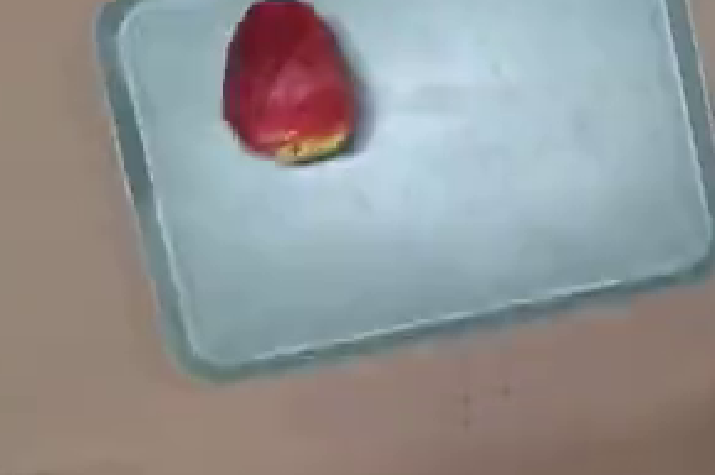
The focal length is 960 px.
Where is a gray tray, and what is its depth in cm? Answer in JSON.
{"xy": [528, 174], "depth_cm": 57.5}
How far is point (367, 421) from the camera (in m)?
0.597
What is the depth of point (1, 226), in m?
0.604
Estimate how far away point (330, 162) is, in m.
0.584
